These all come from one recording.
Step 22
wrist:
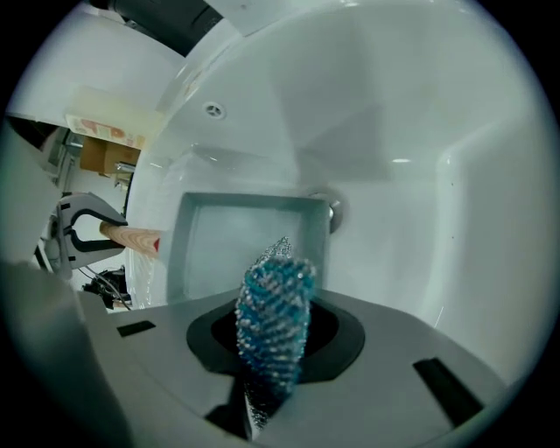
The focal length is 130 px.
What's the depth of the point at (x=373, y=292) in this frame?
About 5 inches.
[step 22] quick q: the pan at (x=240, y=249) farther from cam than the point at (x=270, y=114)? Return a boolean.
True
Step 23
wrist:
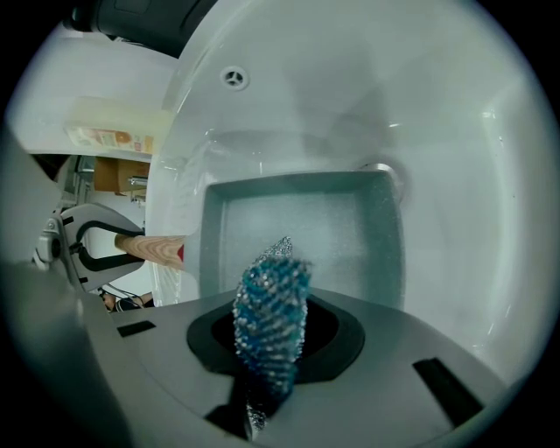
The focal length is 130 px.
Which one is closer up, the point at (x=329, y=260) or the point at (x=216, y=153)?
The point at (x=329, y=260).
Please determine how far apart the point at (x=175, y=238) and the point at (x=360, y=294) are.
About 9 inches.
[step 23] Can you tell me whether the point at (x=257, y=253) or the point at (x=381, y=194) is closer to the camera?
The point at (x=381, y=194).
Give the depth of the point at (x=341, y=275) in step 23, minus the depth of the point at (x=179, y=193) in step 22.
-2 inches.
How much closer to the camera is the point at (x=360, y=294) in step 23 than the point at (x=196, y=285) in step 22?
2 inches.
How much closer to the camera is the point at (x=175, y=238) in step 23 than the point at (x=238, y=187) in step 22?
3 inches.
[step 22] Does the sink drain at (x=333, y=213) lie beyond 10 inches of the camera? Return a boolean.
False
